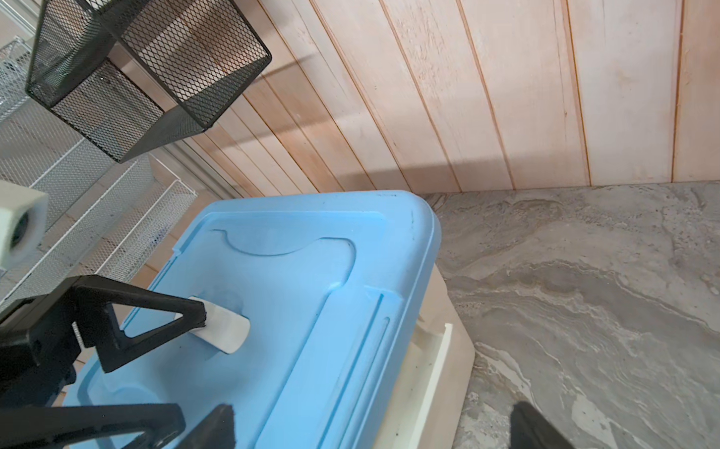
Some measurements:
Q: Is point (x=65, y=215) located more distant from the camera compared to point (x=429, y=28)?
Options: No | Yes
A: Yes
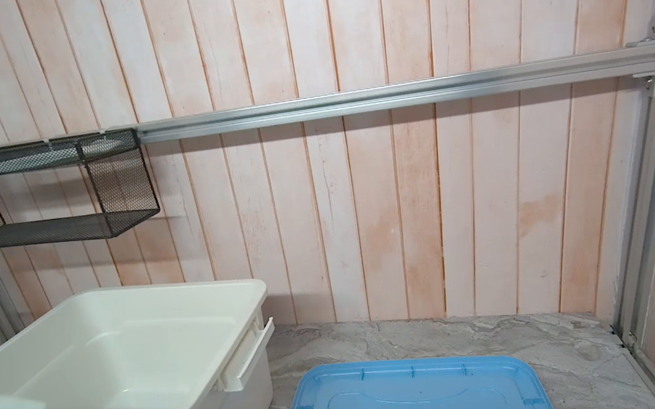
Q: Is point (x=370, y=50) located more distant from the camera compared to point (x=79, y=189)?
Options: No | Yes
A: No
